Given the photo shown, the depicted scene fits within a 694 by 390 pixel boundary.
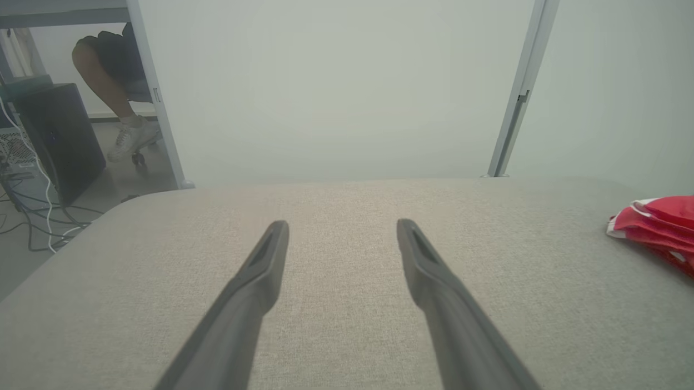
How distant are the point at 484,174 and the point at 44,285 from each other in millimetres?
1018

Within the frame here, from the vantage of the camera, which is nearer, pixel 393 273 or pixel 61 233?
pixel 393 273

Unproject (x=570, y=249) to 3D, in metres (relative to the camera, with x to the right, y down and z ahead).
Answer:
(0.288, 0.070, 0.340)

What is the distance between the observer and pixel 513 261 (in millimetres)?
318

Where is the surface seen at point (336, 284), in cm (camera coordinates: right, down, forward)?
(-1.2, 9.6, 28.8)

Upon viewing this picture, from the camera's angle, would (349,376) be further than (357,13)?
No

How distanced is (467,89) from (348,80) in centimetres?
33.9

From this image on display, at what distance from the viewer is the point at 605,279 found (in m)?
0.295

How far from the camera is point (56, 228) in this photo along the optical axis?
104.2 centimetres

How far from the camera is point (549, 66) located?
0.765 m

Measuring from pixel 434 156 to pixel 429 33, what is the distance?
0.336m

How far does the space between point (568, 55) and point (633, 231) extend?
65.5cm

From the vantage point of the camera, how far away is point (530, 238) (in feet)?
1.178

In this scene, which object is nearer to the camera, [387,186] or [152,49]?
[387,186]

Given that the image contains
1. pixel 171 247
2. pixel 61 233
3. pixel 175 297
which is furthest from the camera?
pixel 61 233

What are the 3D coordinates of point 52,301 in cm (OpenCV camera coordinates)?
(-31.4, 11.4, 26.7)

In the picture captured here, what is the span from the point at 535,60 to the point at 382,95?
44.1 centimetres

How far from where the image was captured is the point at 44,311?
10.08 inches

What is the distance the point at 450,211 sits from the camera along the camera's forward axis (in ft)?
1.385

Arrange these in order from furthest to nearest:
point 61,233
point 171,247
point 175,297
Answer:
1. point 61,233
2. point 171,247
3. point 175,297

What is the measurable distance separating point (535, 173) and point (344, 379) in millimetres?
989

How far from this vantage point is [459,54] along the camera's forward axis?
730 mm

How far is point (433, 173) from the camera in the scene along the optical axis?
0.884m
